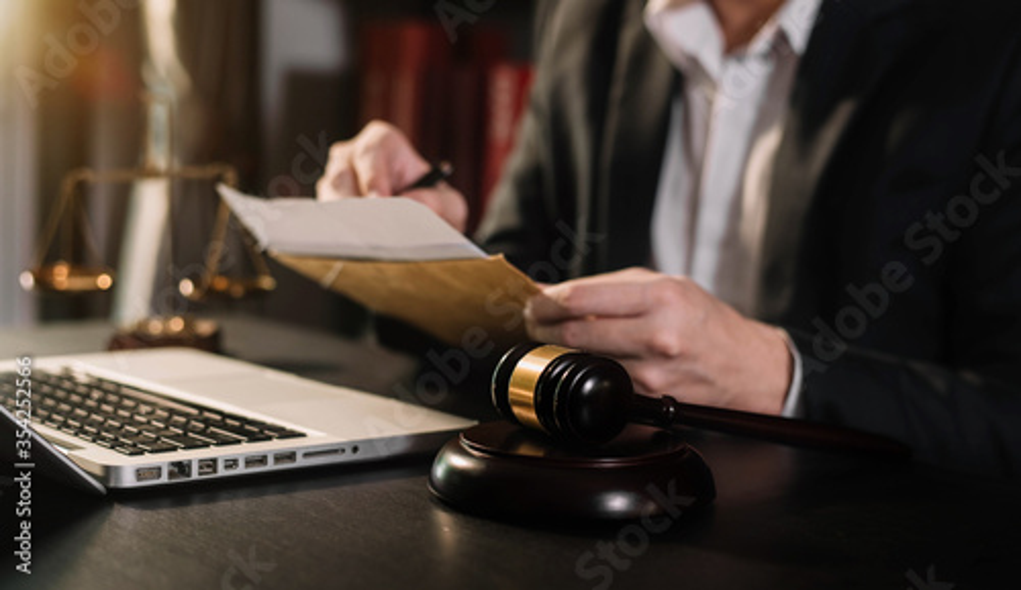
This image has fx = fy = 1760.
[request] Next, the distance between the manila envelope @ (431, 292) and the scale pan @ (68, 278). (Unit: cm) No need to be exact. Leave out the unit.
[reply] 47
[request] What's the real length of the scale pan @ (68, 278), longest dimension? (Unit: cm) No need to be exact. Leave out the unit.
[reply] 8
[request] Which is nearest the camera out of the scale pan @ (68, 278) and the manila envelope?
[reply] manila envelope
